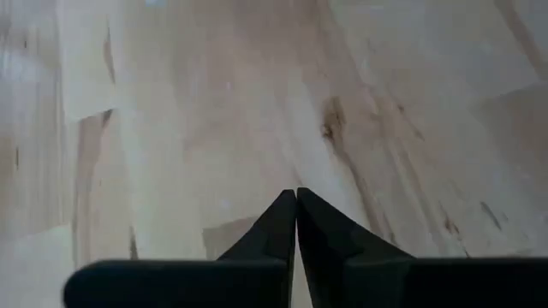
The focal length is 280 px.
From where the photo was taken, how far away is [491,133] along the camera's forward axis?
0.512 feet

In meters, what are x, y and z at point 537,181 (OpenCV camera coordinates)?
(0.140, 0.014, 0.146)

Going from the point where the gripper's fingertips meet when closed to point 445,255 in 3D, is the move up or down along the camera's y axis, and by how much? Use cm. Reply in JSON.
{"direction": "down", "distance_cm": 3.4}

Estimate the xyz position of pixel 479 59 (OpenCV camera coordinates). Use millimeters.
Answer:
(127, -59, 169)

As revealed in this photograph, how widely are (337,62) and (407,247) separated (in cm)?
12.1

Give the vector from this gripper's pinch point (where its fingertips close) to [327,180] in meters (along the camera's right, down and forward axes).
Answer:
(0.022, -0.004, 0.056)

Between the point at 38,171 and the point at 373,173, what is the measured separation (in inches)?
9.05

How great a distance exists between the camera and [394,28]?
0.603 ft

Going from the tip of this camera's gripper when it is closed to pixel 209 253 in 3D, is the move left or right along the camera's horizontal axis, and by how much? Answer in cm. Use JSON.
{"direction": "left", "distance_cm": 4.8}

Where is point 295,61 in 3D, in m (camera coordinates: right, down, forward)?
(0.016, -0.064, 0.189)

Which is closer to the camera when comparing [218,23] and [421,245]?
[421,245]

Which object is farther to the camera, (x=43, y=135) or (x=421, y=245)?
(x=43, y=135)

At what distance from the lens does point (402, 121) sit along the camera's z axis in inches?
6.55

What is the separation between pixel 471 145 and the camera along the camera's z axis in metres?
0.16

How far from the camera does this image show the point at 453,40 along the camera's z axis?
175 mm

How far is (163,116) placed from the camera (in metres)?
0.19

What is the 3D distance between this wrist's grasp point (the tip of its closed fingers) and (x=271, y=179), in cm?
6.2

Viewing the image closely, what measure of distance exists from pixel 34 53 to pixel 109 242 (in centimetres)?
17.6

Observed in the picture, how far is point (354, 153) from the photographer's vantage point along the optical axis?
166 mm

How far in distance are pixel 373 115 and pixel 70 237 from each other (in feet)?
0.69

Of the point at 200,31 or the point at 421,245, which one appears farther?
the point at 200,31

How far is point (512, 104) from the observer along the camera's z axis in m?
0.16

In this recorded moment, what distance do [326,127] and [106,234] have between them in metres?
0.16

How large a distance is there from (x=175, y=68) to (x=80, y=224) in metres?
0.12

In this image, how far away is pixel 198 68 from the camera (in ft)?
0.66
